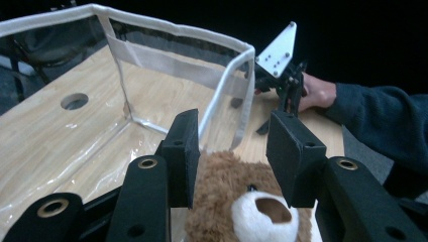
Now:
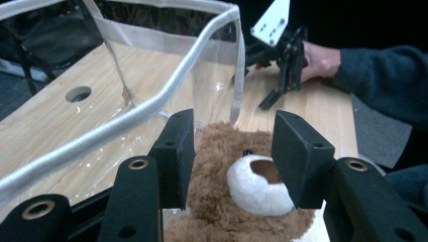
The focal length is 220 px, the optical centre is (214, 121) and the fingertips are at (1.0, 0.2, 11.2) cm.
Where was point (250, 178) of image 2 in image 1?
[255, 216]
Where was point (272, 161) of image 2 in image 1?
[276, 200]
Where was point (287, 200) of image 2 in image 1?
[288, 239]
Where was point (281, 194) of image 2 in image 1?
[283, 233]
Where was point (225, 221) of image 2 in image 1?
out of view
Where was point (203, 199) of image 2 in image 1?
[206, 231]
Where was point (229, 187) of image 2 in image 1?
[234, 222]
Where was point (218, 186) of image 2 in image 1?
[222, 219]
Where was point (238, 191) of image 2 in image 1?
[243, 227]
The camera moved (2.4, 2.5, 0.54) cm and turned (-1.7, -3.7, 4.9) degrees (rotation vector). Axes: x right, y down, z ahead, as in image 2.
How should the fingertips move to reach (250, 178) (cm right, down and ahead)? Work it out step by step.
Match in image 1: (255, 216)
Lens distortion: small
Corrected for the turn = (255, 216) rotated by (1.7, 3.7, -4.9) degrees = (277, 205)
Shift in x = 277 - 250 = 27 px
Pixels from centre = 277 - 214 = 63 px
Depth = (focal length * move right - pixels from centre * move ahead) / shift = (220 * 2.4 - 63 * 0.54) / 27 = (528 - 34.02) / 27 = 493.98 / 27 = 18.3 cm
Right of the camera = (x - centre x) * depth / focal length = (250 - 214) * 18.3 / 220 = 3.0 cm
Down from the camera = (y - centre y) * depth / focal length = (178 - 121) * 18.3 / 220 = 4.7 cm
Offset = (right, down, depth) - fingertips = (3.0, 4.7, 18.3) - (1.0, 0.2, 11.2) = (2.0, 4.5, 7.1) cm
Between the fingers? no
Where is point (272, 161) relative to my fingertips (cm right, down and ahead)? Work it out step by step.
Match in image 1: (276, 200)
Lens distortion: small
Corrected for the turn = (276, 200) rotated by (1.7, 3.7, -4.9) degrees = (297, 188)
Shift in y = 188 - 161 = 27 px
Pixels from centre = 188 - 121 = 67 px
Depth = (focal length * move down - pixels from centre * move ahead) / shift = (220 * 2.5 - 67 * 0.54) / 27 = (550 - 36.18) / 27 = 513.82 / 27 = 19.0 cm
Right of the camera = (x - centre x) * depth / focal length = (272 - 214) * 19.0 / 220 = 5.0 cm
Down from the camera = (y - centre y) * depth / focal length = (161 - 121) * 19.0 / 220 = 3.5 cm
Offset = (right, down, depth) - fingertips = (5.0, 3.5, 19.0) - (1.0, 0.2, 11.2) = (4.0, 3.3, 7.8) cm
Between the fingers? no
